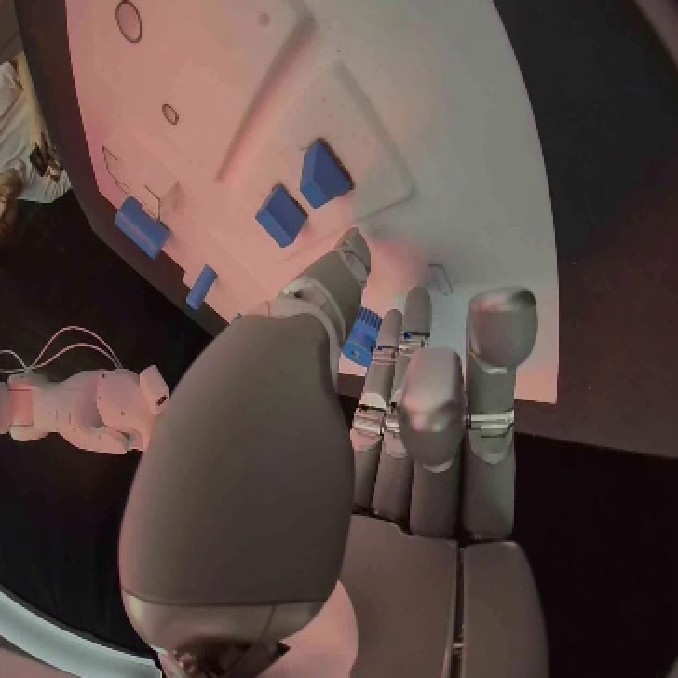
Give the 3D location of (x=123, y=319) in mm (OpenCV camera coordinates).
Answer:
(-660, -63, 602)

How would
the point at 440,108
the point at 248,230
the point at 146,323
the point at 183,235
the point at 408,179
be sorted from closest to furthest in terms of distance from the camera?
the point at 440,108
the point at 408,179
the point at 248,230
the point at 183,235
the point at 146,323

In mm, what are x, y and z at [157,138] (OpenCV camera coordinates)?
(-122, -115, 127)

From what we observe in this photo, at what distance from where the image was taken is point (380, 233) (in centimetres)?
12.7

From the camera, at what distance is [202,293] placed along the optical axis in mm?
223

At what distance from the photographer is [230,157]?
12.4 cm

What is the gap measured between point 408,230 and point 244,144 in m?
0.094

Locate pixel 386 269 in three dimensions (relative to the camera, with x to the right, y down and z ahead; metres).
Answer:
(0.028, -0.033, 0.145)

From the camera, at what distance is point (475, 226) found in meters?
0.099

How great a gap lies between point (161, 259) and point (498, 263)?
451mm

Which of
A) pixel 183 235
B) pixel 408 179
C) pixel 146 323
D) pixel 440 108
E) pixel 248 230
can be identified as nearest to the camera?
pixel 440 108

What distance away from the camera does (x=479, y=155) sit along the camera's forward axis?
0.077 meters

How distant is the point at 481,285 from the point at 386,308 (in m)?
0.068

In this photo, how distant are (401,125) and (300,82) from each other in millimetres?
42

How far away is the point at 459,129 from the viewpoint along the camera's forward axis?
0.074 metres

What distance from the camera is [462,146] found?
0.078m

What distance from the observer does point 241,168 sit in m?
0.132

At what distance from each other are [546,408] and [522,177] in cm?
16.1

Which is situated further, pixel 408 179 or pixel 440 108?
pixel 408 179

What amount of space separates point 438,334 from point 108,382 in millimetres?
425

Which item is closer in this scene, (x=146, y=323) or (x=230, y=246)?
(x=230, y=246)

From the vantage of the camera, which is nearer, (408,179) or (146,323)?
(408,179)

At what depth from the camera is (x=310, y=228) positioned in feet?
0.451
